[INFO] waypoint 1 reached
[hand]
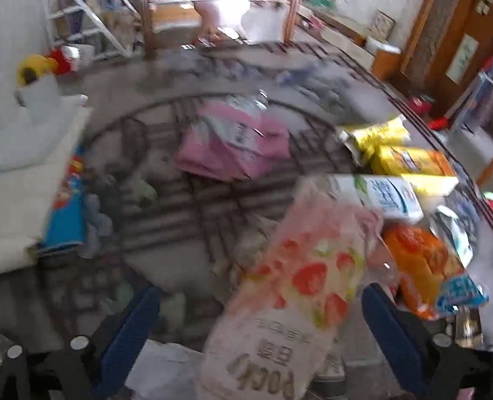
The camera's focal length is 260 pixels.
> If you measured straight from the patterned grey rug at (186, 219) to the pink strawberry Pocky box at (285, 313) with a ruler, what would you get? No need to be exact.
16 centimeters
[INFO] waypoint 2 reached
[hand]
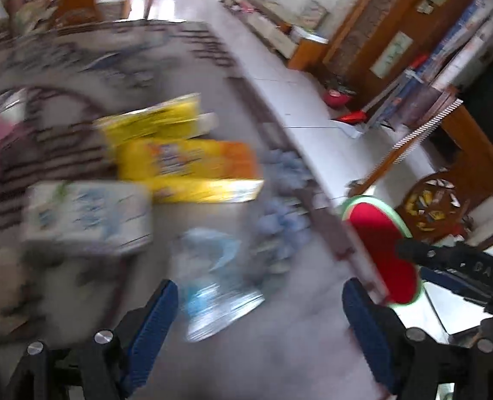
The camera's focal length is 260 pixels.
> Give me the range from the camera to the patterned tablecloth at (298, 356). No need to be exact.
21 centimeters
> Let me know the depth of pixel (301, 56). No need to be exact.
227 centimeters
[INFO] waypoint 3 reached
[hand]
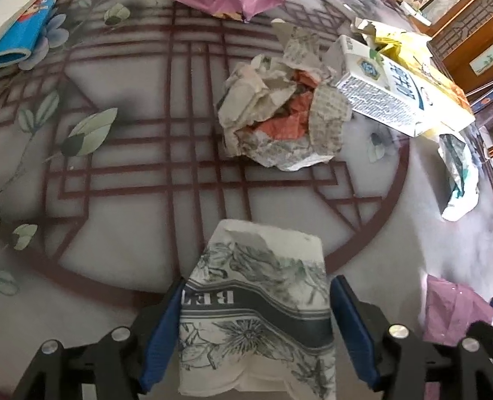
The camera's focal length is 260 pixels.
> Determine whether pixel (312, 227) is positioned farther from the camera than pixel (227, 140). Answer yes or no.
yes
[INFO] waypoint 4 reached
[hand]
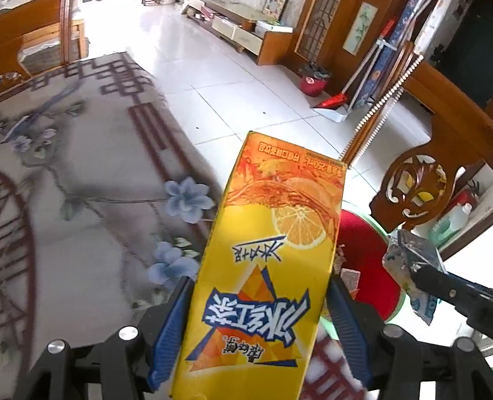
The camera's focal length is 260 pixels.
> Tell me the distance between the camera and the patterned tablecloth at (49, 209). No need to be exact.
25 centimeters
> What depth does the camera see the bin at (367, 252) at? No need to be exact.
47 centimeters
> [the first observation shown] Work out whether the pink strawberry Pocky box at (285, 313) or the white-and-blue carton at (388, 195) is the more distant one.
the white-and-blue carton
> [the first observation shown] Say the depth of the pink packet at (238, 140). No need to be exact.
25 centimeters
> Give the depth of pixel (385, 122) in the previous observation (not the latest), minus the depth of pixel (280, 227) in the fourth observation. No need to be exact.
9 centimeters
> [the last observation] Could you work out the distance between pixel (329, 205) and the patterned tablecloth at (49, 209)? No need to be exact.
31 centimeters
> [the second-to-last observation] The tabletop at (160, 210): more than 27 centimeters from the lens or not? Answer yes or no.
no
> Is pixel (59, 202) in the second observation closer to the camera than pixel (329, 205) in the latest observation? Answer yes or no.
no
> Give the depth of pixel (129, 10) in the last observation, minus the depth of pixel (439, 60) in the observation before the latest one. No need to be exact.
278 centimeters
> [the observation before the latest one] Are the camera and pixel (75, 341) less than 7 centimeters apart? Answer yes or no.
no
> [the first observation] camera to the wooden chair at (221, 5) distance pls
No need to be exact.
52 centimeters
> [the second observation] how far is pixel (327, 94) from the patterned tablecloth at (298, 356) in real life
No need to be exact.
227 centimeters
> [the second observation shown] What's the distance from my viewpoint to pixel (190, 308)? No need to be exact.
18 centimeters
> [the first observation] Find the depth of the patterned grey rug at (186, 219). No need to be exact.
26 centimeters
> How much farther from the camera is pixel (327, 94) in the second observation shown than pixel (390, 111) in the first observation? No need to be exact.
167 centimeters
